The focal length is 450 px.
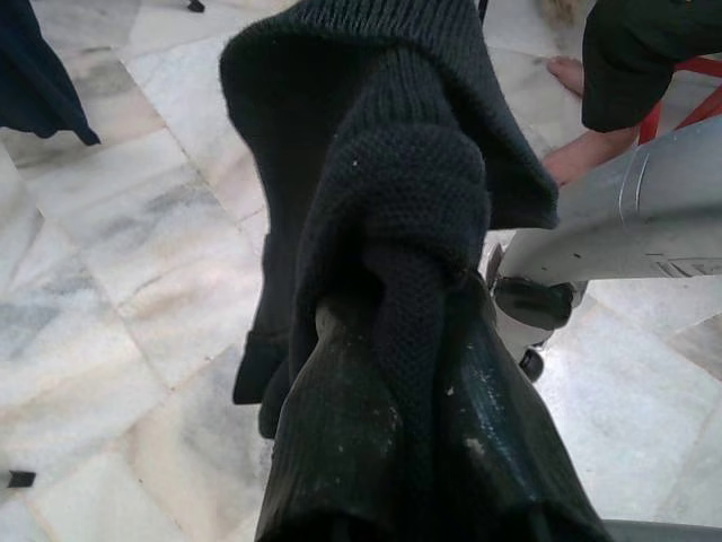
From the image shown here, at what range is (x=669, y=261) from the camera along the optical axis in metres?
0.293

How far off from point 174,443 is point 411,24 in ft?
2.716

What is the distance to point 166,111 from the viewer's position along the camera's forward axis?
3.290 ft

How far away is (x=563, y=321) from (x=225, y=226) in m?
0.687

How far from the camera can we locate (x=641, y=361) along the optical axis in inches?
32.35

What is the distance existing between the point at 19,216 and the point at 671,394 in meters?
1.299

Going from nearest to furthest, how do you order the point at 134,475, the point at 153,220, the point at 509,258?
1. the point at 509,258
2. the point at 134,475
3. the point at 153,220

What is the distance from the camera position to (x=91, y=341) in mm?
832

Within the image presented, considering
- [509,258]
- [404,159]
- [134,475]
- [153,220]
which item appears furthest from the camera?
[153,220]

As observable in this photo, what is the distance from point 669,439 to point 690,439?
0.036 metres

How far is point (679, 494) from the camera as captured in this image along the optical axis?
28.72 inches

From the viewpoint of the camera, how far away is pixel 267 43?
82 millimetres

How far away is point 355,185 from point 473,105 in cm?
2.9

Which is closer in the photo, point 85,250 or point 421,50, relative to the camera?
point 421,50

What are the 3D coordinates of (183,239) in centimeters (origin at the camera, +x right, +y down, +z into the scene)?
(-34.9, -6.9, 89.6)

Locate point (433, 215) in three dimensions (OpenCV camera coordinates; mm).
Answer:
(10, -8, 62)

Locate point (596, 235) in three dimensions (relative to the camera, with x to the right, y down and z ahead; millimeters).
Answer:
(164, -27, 315)

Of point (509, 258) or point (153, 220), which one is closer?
point (509, 258)

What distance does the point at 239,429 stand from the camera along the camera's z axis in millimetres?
768

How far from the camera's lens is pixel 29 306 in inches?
33.85

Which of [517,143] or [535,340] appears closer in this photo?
[517,143]

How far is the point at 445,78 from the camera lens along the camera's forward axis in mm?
73

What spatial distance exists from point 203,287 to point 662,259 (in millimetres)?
752
